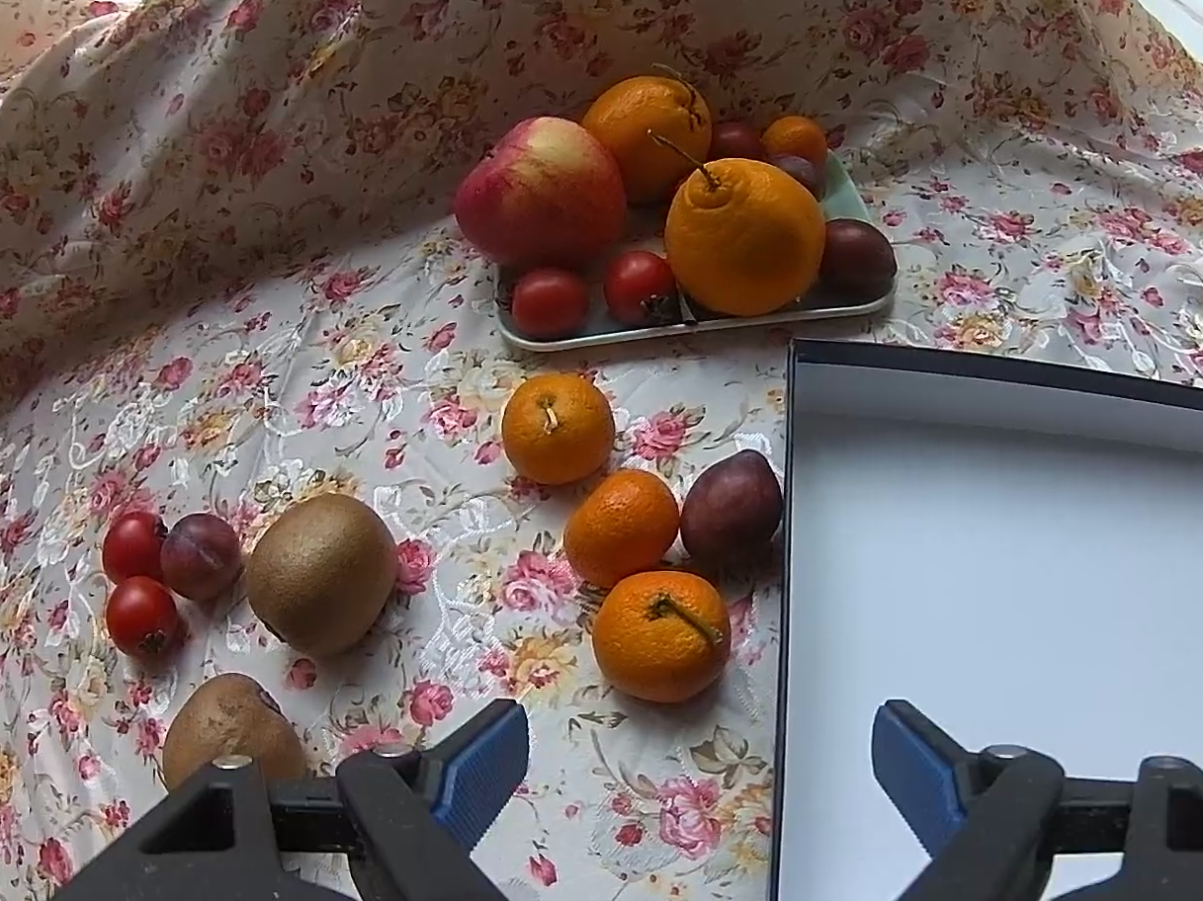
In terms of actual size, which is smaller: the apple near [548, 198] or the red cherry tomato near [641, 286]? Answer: red cherry tomato
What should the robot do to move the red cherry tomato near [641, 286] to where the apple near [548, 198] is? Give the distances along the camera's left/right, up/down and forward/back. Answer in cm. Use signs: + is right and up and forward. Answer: [-3.8, +3.5, -2.0]
